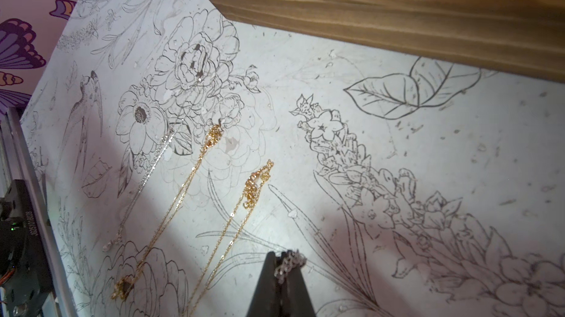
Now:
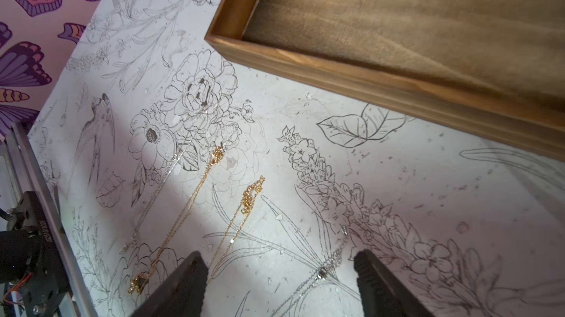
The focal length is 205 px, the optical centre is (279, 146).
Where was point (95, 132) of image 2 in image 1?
[83, 114]
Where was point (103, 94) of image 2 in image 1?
[92, 72]
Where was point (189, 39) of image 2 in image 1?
[184, 0]
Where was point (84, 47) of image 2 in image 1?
[75, 23]
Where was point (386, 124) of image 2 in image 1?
[448, 84]
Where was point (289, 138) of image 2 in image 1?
[306, 110]
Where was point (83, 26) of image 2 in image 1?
[75, 1]
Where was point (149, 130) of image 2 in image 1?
[138, 109]
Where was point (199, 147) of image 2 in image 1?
[193, 126]
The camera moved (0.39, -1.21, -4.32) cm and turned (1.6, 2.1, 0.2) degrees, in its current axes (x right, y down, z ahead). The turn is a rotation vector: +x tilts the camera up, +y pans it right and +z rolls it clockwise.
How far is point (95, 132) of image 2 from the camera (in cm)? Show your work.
Match in image 1: (83, 114)
Lens distortion: small
Corrected for the turn = (83, 114) rotated by (-1.6, -2.1, -0.2) degrees = (69, 119)
Disparity in x = 69 - 95 = -26 px
Pixels from centre = 69 - 279 = -210 px
Depth = (focal length * move right - pixels from centre * move ahead) / disparity = (205 * 0.39 - (-210) * (-4.32)) / (-26) = (79.95 - 907.2) / (-26) = -827.25 / (-26) = 31.8 cm
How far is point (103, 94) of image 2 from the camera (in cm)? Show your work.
Match in image 1: (92, 72)
Lens distortion: small
Corrected for the turn = (92, 72) rotated by (-1.6, -2.1, -0.2) degrees = (79, 77)
Disparity in x = 79 - 103 = -24 px
Pixels from centre = 79 - 279 = -200 px
Depth = (focal length * move right - pixels from centre * move ahead) / disparity = (205 * 0.39 - (-200) * (-4.32)) / (-24) = (79.95 - 864) / (-24) = -784.05 / (-24) = 32.7 cm
